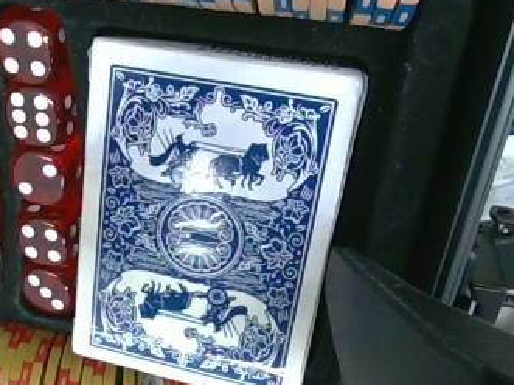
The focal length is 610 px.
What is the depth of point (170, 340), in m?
0.166
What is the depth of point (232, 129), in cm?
14.4
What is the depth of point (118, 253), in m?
0.163
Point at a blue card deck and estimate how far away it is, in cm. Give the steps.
Pixel: (218, 152)
Endpoints: (85, 188), (329, 241)
Size in the image = √((329 − 85)² + (241 − 188)²) = 250 px
Real size ≈ 6.4 cm
Depth = focal length × real size / size in the image = 610 × 6.4 / 250 = 15.6 cm
